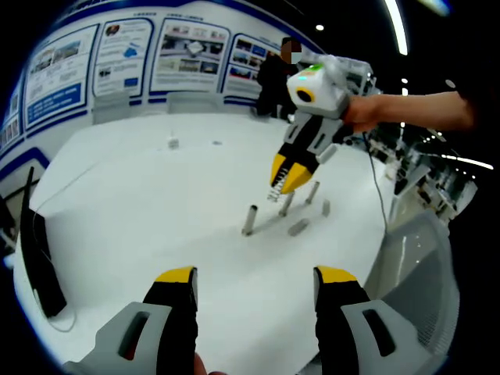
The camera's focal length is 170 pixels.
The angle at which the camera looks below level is 33 degrees.
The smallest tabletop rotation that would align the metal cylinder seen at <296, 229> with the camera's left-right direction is 42 degrees.
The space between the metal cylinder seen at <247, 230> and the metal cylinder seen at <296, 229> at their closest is 7.1cm.
